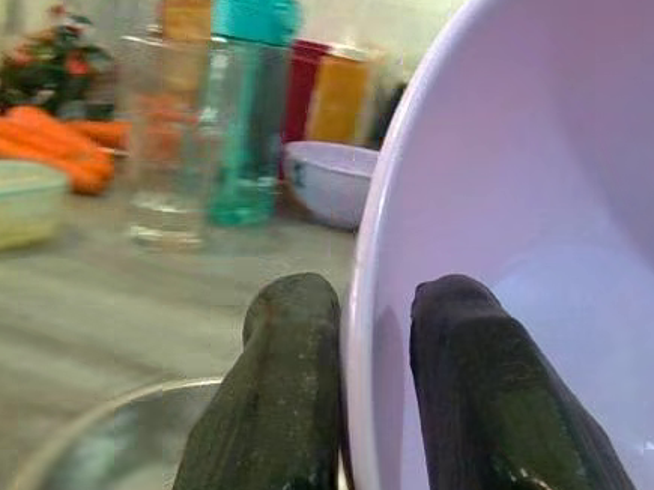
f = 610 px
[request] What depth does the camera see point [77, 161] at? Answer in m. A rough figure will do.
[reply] 0.57 metres.
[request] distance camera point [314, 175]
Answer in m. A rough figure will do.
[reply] 0.57 metres.
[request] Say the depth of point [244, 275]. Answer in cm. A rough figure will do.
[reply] 45 centimetres.
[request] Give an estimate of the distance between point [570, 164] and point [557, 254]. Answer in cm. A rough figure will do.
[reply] 2 centimetres.
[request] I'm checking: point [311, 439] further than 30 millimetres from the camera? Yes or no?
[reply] Yes.
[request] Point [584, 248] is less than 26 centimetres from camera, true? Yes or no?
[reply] Yes.
